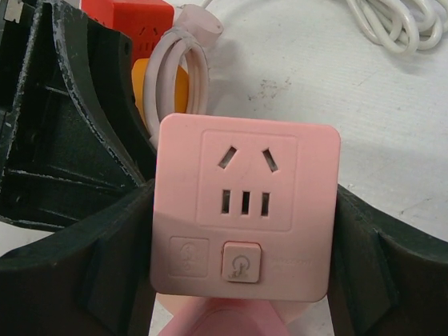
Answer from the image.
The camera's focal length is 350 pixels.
Prompt: Reading the image from its top edge downward, does the pink square socket come before the orange socket block near 124,7?
Response: No

Prompt: If the photo were rotated 180 degrees, would the orange socket block near 124,7 be to the left or right of the pink square socket?
Response: Right

Prompt: With view-space z negative in front of the camera, would the orange socket block near 124,7 or the pink square socket have a z of greater magnitude? Answer the orange socket block near 124,7 or the pink square socket.
Response: The orange socket block

Prompt: To move the pink square socket onto the spot of the orange socket block near 124,7 by the shortest path, which way does it go in the image, left or right?
Response: Left

